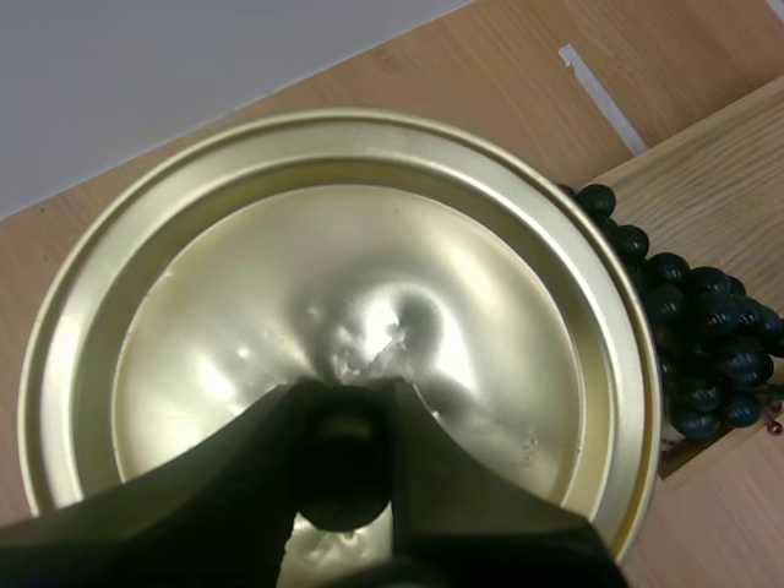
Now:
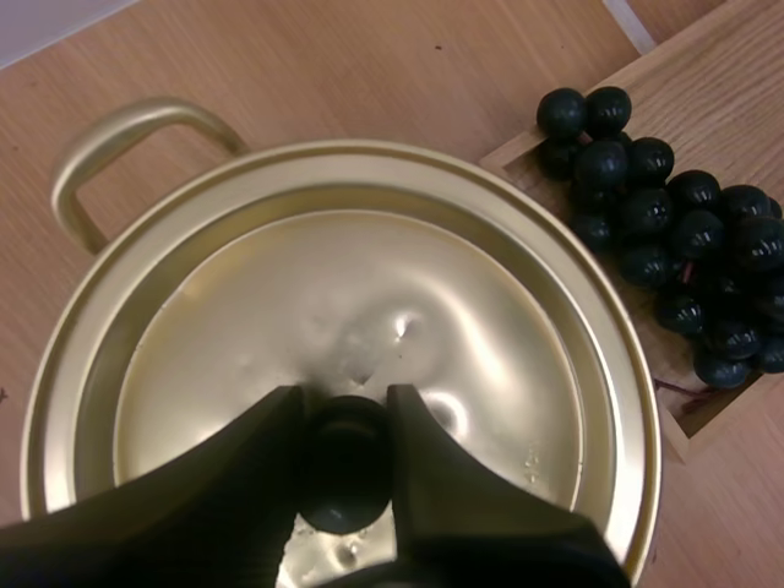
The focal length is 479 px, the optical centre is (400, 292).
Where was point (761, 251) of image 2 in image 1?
[714, 320]
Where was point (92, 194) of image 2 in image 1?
hidden
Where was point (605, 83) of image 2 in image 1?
[598, 180]
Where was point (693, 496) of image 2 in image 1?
[673, 538]
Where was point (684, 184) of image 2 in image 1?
[659, 263]
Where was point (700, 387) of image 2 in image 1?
[677, 437]
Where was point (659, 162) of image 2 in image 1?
[637, 245]
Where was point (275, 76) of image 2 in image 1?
hidden
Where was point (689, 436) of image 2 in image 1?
[663, 478]
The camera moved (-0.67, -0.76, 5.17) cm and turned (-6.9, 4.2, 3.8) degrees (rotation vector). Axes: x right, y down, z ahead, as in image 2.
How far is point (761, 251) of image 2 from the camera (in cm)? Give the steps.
In image 1: (714, 320)
Lens distortion: small
Without the rotation = (714, 320) rotated by (6.9, -4.2, -3.8) degrees = (666, 243)
Parallax in x = 666 - 761 = -95 px
Pixels from centre = 666 - 400 = 266 px
Depth = (focal length * move right - pixels from centre * move ahead) / parallax = (479 * (-0.67) - 266 * 5.17) / (-95) = (-320.93 - 1375.22) / (-95) = -1696.15 / (-95) = 17.9 cm
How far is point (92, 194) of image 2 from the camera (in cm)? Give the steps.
In image 1: hidden, so can't triangulate
Estimated depth ~ 20.4 cm
